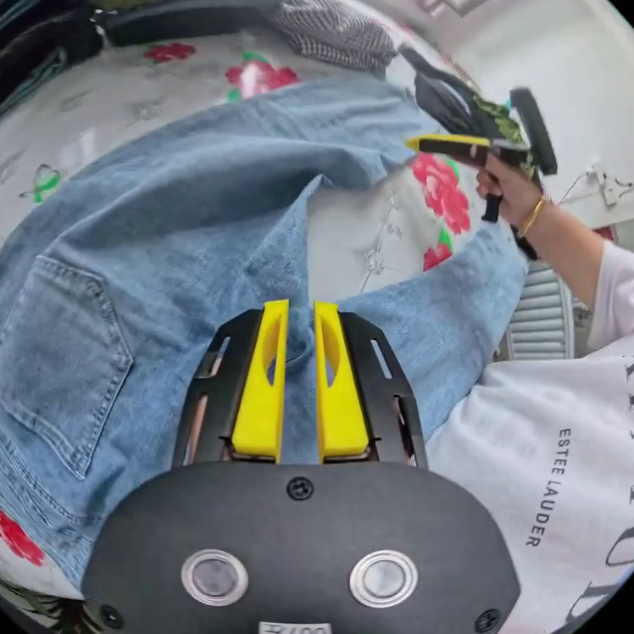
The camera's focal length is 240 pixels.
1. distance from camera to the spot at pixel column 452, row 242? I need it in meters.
0.428 m or so.
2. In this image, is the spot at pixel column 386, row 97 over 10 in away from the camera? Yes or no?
yes
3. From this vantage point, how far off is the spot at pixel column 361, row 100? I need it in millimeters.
The spot at pixel column 361, row 100 sits about 351 mm away.
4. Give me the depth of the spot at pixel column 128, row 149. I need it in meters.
It's roughly 0.176 m from the lens.
